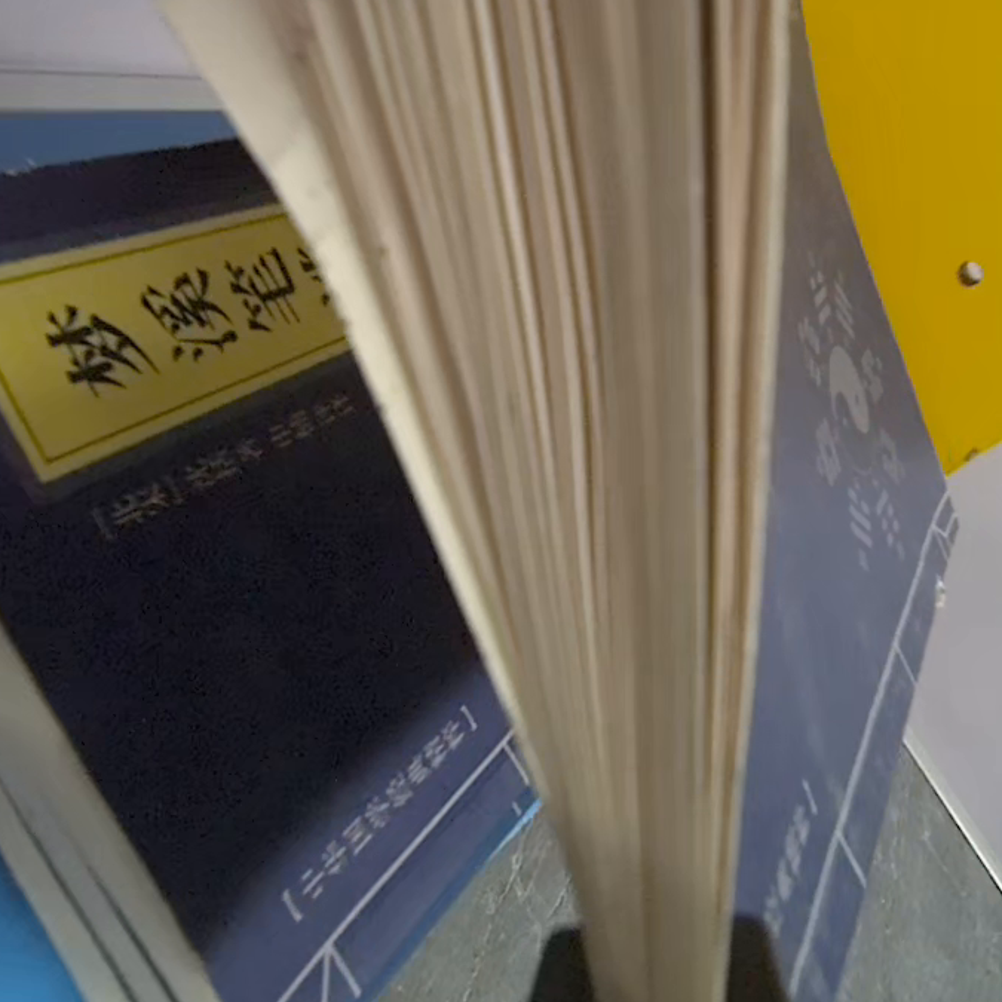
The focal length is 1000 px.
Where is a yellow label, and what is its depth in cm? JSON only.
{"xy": [116, 336], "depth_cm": 15.9}
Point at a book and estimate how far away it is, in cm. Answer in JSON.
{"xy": [116, 533], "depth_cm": 14.9}
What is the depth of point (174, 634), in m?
0.150
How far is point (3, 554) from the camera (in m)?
0.135
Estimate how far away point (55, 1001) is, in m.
0.158
